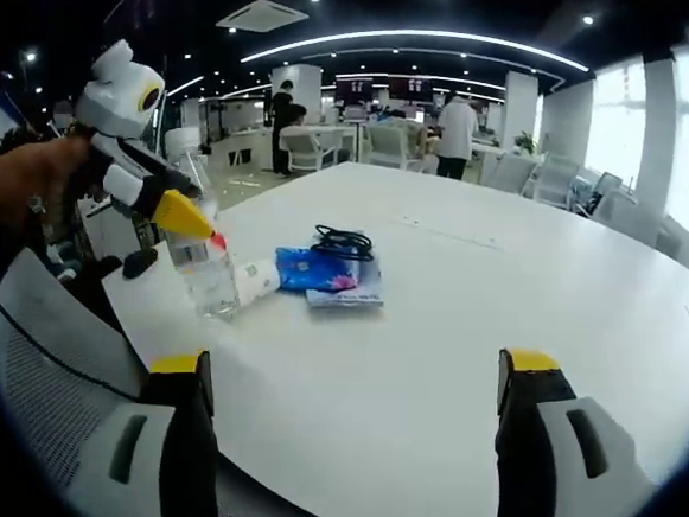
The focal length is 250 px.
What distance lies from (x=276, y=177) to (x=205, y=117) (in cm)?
320.4

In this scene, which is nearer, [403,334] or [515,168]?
[403,334]

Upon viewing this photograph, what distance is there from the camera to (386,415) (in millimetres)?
215

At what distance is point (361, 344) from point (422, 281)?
0.556ft

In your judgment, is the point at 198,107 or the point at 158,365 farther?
the point at 198,107

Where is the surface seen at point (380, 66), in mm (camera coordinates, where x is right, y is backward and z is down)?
(843, -4846, -4750)

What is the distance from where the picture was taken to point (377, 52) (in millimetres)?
4253

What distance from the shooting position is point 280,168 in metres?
3.737

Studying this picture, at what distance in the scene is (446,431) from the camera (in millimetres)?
191

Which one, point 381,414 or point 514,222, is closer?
point 381,414

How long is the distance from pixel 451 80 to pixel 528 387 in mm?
6701

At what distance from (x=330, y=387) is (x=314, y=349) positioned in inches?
2.24

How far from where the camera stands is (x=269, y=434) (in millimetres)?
192

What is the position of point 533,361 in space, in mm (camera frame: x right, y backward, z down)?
(78, -76, 44)

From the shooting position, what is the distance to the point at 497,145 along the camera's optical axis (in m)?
4.382

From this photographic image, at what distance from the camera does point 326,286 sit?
36.8 cm

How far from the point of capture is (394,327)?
1.053 feet

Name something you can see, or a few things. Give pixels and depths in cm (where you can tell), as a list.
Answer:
- table (469,323): 31.9 cm
- black cable (344,243)
- bottle (202,269): 18.1 cm
- blue packet (320,269): 39.3 cm
